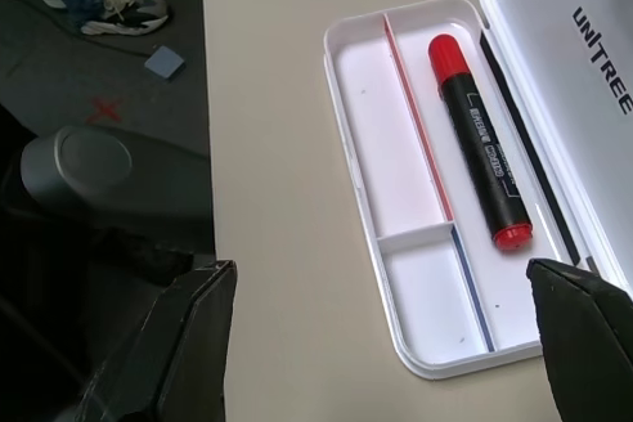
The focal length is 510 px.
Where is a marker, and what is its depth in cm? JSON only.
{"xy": [480, 142], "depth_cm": 24.1}
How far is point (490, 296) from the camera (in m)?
0.225
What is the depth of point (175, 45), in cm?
130.4
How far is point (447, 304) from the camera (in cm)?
22.5
